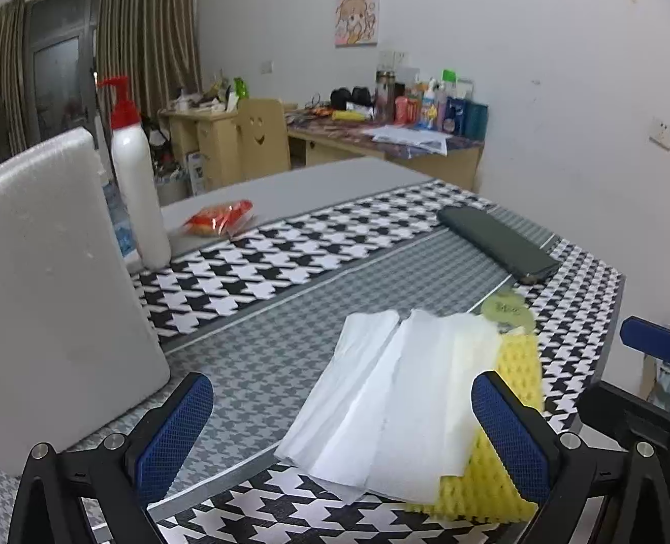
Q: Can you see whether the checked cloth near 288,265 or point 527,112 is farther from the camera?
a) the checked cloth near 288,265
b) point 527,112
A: b)
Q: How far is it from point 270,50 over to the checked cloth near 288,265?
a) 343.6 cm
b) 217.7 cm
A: b)
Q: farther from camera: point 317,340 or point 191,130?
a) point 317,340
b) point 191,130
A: b)
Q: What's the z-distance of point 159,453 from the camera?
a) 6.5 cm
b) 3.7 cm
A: a)
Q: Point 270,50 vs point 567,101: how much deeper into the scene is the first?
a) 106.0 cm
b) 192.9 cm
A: a)
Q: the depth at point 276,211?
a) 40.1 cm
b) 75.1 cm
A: a)
